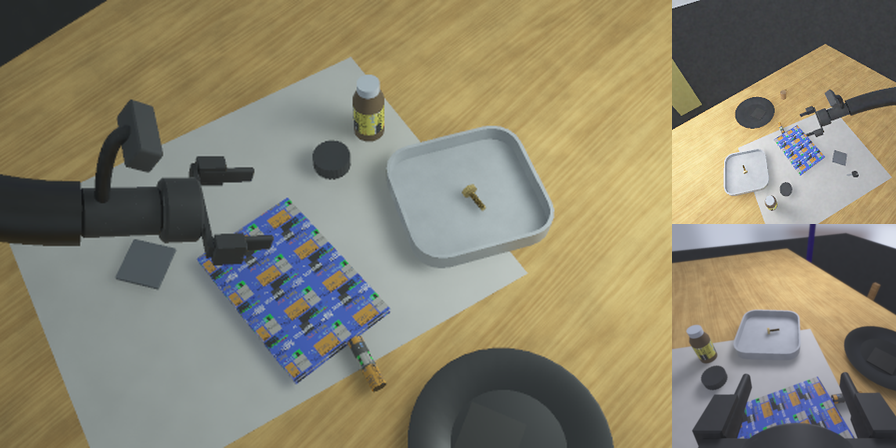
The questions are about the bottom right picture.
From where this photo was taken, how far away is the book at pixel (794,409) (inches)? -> Close to 12.1 inches.
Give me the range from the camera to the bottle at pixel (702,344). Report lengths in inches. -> It's roughly 14.0 inches from the lens.
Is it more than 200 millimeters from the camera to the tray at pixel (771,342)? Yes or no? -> yes
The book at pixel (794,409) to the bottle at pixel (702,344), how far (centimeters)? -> Straight line: 24.4 centimeters.
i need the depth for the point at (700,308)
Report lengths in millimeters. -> The depth is 571 millimeters.
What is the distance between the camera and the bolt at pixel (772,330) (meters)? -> About 0.466 meters.
